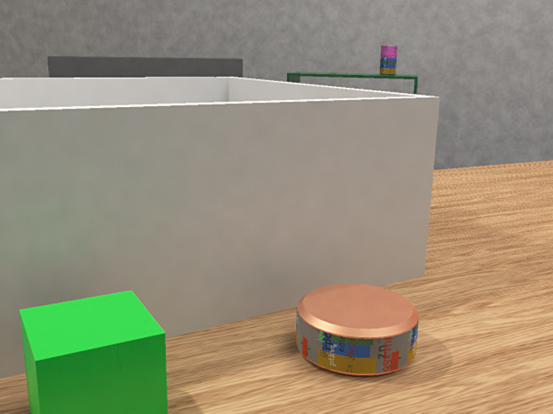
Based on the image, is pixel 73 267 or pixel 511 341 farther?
pixel 511 341

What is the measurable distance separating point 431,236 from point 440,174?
388 millimetres

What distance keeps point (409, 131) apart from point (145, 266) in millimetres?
255

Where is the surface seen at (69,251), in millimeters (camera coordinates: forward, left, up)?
(385, 134, -29)

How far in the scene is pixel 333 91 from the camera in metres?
0.64

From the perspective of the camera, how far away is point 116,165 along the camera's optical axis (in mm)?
388

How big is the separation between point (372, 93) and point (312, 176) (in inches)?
6.15

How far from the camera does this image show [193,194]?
422 mm

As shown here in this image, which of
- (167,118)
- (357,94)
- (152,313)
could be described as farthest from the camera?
(357,94)

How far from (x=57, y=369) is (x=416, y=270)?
0.37m

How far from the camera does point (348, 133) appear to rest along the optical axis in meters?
0.48

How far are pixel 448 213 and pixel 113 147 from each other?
535 mm

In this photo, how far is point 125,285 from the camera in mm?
411

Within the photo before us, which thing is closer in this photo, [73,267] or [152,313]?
[73,267]

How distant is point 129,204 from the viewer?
1.308 feet

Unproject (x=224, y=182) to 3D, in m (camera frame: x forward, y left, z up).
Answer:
(0.433, 0.038, 0.018)

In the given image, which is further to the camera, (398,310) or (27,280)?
(398,310)

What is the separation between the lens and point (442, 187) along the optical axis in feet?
3.12

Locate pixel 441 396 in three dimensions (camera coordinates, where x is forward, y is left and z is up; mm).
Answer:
(369, -103, -118)

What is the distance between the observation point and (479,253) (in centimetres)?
63.9

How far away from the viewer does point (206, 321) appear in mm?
452

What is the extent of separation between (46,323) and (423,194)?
353 mm

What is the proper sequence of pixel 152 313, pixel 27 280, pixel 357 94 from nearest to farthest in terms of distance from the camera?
pixel 27 280
pixel 152 313
pixel 357 94
